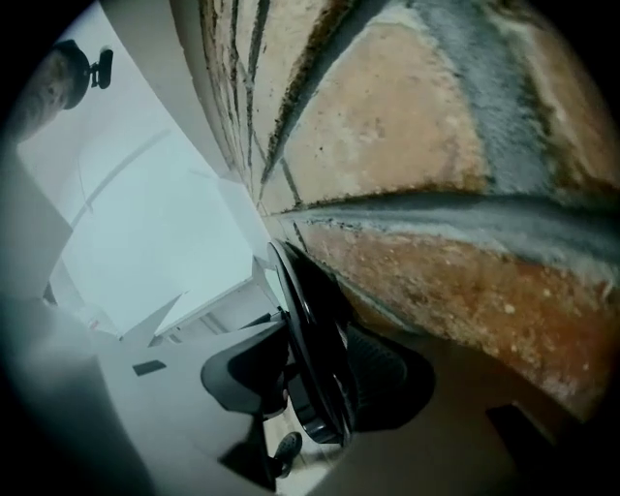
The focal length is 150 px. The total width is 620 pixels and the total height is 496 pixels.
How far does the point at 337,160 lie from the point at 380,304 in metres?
0.078

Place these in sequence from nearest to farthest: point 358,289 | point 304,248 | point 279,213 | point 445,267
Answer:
point 445,267 < point 358,289 < point 304,248 < point 279,213

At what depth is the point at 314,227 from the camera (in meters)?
0.114

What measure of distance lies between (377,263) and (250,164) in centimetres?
30.0

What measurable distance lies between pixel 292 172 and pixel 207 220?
1.204 metres

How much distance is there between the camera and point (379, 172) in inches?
1.50

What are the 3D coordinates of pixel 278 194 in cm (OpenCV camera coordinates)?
(-4.1, -6.6, 16.4)

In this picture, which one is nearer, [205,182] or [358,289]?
[358,289]

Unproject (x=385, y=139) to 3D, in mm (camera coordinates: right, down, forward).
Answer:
(19, -28, 30)

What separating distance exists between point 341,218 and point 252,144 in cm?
17.7

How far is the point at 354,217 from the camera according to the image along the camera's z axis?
2.46 inches

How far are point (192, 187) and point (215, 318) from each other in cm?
120.2

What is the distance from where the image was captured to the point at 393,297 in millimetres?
62

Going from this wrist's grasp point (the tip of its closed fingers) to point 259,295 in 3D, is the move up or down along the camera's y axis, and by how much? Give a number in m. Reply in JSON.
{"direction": "down", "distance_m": 0.393}

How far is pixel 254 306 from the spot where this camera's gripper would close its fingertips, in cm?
146.5

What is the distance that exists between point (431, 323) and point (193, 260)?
140.9 centimetres

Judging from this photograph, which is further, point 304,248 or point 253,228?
point 253,228

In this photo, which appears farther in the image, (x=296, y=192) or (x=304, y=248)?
(x=304, y=248)

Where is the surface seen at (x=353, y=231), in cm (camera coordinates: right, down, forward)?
(1.9, -0.9, 6.9)

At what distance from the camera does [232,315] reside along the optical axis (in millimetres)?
1285

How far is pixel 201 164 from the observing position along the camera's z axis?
865 mm

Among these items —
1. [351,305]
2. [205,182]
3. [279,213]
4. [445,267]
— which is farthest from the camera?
[205,182]

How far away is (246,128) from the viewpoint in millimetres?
145

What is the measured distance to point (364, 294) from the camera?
92mm

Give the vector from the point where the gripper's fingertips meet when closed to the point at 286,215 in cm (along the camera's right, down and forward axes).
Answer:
(-2.7, -9.7, 7.5)

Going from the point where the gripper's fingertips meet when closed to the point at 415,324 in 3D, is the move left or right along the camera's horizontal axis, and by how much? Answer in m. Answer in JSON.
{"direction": "right", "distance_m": 0.062}

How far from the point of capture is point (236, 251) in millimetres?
1093
